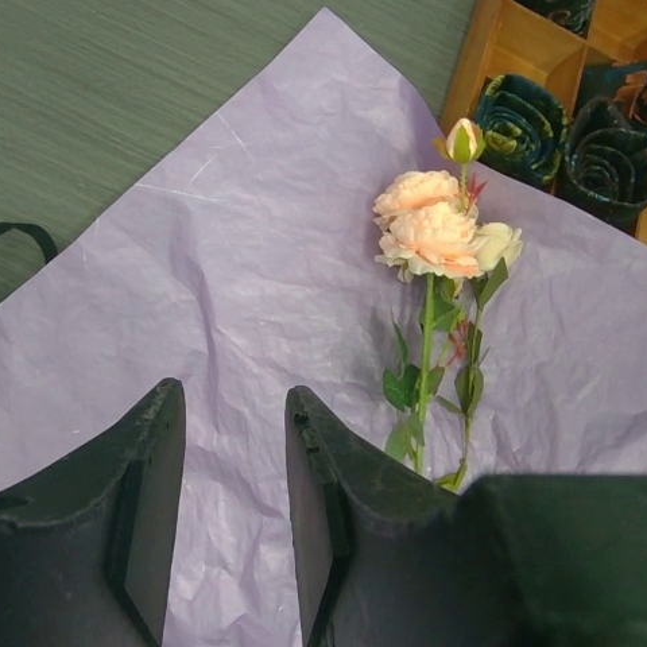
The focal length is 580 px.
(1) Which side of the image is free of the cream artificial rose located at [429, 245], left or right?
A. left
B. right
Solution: A. left
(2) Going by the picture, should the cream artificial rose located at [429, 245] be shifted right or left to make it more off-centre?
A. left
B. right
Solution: B. right
